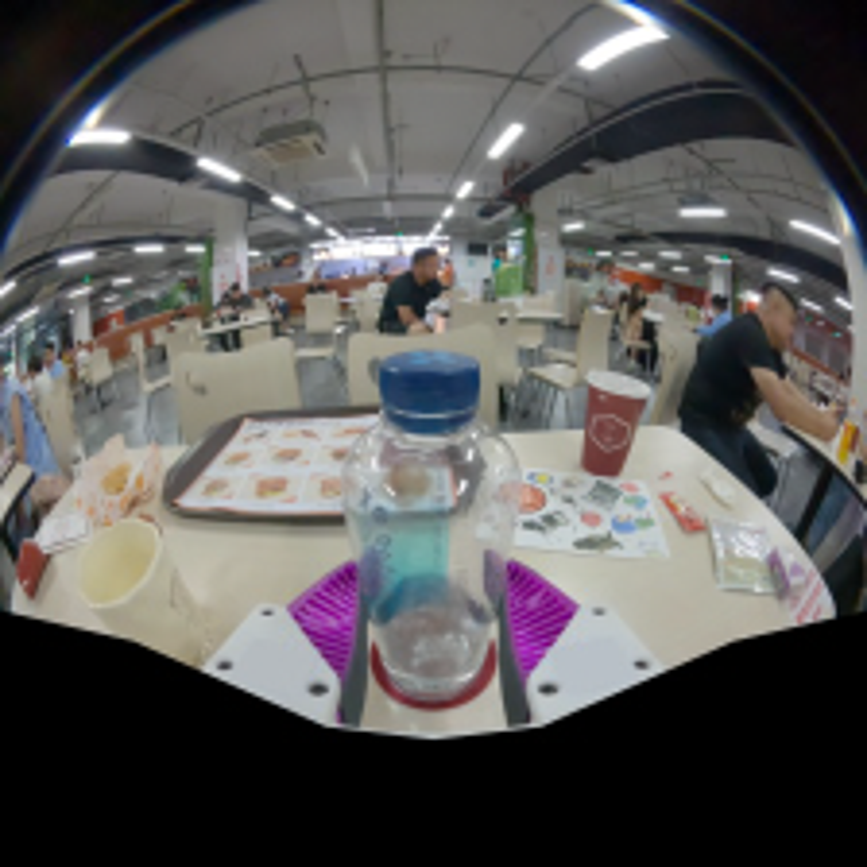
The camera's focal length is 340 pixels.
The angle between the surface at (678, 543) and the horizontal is 0°.
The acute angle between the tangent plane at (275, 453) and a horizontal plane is 1°.
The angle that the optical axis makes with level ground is 27°.
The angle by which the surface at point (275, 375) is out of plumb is 11°.
